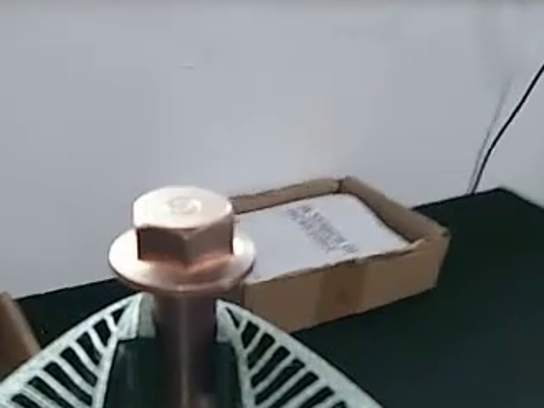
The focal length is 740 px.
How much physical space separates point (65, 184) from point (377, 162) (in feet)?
0.95

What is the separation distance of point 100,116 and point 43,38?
64mm

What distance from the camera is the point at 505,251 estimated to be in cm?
73.3

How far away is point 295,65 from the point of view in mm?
558

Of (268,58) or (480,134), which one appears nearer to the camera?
(268,58)

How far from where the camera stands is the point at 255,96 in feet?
1.80

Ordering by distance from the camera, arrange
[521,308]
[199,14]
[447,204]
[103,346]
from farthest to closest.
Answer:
[447,204], [521,308], [199,14], [103,346]

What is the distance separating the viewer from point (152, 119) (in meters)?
0.50

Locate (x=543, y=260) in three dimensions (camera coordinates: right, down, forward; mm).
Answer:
(262, 54, 732)

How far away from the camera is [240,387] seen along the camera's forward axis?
0.11 m

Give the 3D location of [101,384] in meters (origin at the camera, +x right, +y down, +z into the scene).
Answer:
(-0.024, 0.025, 0.105)

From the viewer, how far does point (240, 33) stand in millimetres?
517

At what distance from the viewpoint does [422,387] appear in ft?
1.69

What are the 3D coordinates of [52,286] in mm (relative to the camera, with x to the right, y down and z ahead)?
(-151, 57, 510)

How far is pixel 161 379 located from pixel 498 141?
27.29 inches

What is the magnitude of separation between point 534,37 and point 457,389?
14.69 inches

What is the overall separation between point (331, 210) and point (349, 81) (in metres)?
0.11

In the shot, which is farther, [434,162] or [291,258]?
[434,162]

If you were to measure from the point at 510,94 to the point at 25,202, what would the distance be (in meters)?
0.49

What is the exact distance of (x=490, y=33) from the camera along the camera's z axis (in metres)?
0.68

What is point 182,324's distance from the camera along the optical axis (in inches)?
4.65

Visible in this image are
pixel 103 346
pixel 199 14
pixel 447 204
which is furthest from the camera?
pixel 447 204

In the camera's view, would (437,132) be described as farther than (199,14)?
Yes
